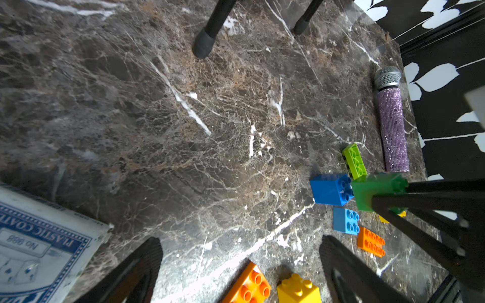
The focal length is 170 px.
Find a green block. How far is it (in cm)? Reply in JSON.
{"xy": [351, 152], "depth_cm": 30.4}
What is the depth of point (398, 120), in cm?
37.8
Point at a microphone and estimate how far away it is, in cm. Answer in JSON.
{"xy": [386, 79], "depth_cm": 40.1}
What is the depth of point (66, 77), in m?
0.128
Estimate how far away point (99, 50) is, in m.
0.141
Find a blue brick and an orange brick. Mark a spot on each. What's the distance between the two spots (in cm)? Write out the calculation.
Blue brick: pixel (346, 218), depth ≈ 24.9 cm
Orange brick: pixel (371, 242), depth ≈ 29.2 cm
Offset in the image plane ≈ 9.1 cm
Depth offset = 29.2 − 24.9 = 4.3 cm
Total distance = √(offset in the image plane² + depth offset²) = √(9.1² + 4.3²) = 10.1 cm
